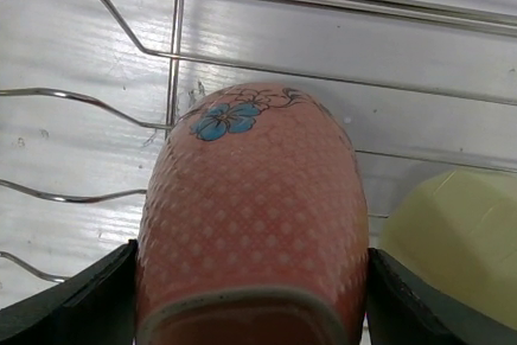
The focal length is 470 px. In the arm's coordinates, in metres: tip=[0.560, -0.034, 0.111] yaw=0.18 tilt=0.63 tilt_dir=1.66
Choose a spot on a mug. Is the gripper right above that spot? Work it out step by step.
Mug: at (254, 234)
Spot straight below the gripper: (256, 257)
Offset right in the image ~ -0.001 m
Offset up in the image ~ 0.018 m
Image right, in the arm's axes = (cos(yaw), sin(yaw)) = (cos(0.18), sin(0.18)) = (0.984, 0.179)
Image up, in the arm's axes = (-sin(yaw), cos(yaw)) = (-0.179, 0.984)
Move = offset right * image right + offset up * image up = -0.001 * (0.984, 0.179) + 0.018 * (-0.179, 0.984) = (-0.004, 0.018) m
Goal = tip + move = (0.560, -0.034) + (-0.004, 0.018) = (0.556, -0.016) m
Length of the move = sqrt((-0.004)**2 + 0.018**2) = 0.018 m
Lined up (within 0.02 m)? 0.018 < 0.02, so yes
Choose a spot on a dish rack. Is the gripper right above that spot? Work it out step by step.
Dish rack: at (112, 42)
Spot straight below the gripper: (256, 257)
Offset right in the image ~ -0.065 m
Offset up in the image ~ 0.072 m
Image right, in the arm's axes = (cos(yaw), sin(yaw)) = (cos(0.18), sin(0.18)) = (0.984, 0.179)
Image up, in the arm's axes = (-sin(yaw), cos(yaw)) = (-0.179, 0.984)
Move = offset right * image right + offset up * image up = -0.065 * (0.984, 0.179) + 0.072 * (-0.179, 0.984) = (-0.077, 0.059) m
Goal = tip + move = (0.560, -0.034) + (-0.077, 0.059) = (0.483, 0.025) m
Length of the move = sqrt((-0.077)**2 + 0.059**2) = 0.097 m
Lined up (within 0.02 m)? 0.097 >= 0.02, so no
